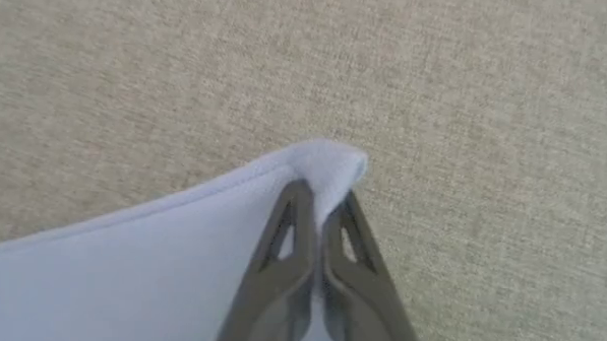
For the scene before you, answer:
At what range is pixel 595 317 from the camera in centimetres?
13.8

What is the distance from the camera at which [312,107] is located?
0.149m

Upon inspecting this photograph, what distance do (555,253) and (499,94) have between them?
0.160 ft

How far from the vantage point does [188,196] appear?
0.136 meters

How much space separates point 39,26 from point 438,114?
0.126 meters

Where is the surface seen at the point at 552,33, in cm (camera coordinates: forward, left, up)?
(15.9, -8.0, 4.4)

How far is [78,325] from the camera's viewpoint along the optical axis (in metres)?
0.129

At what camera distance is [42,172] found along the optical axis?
14.2 centimetres

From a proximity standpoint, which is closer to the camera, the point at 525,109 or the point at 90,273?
the point at 90,273

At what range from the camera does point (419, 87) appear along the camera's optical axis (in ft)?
0.499

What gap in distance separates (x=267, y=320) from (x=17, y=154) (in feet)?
0.359

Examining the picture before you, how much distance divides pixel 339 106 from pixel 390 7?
39 millimetres

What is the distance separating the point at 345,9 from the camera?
15.8cm

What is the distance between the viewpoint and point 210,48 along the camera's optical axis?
15.3 cm

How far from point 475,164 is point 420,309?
1.74 inches

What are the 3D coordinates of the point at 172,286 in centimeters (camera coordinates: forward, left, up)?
(12.9, 3.3, -3.0)

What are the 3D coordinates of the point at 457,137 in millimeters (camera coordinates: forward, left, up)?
(149, -46, 10)

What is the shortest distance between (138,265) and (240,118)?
5.0 cm

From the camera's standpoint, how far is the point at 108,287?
13.0 centimetres
